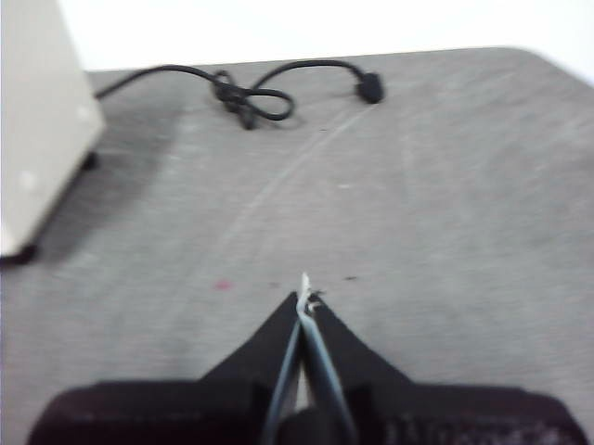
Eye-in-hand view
> Can you tell how far the oven at 42,120 is from the camera? Reply in plain English.
Measured from the camera, the oven at 42,120 is 32.2 centimeters away.
> Out of point 391,248 and point 106,209, which is closer in? Reply in plain English.
For point 391,248 versus point 106,209, closer to the camera is point 391,248.
> Which has the larger depth value, point 241,207 or point 158,375? Reply in plain English.
Comparing point 241,207 with point 158,375, the object at greater depth is point 241,207.
> Where along the depth axis is point 548,355, counting from the camera? Reply in plain English.
Seen from the camera, point 548,355 lies at a depth of 23.6 centimeters.
> From the camera's point of view, is point 326,255 or point 324,430 farther away? Reply in plain English.
Of point 324,430 and point 326,255, the one farther from the camera is point 326,255.
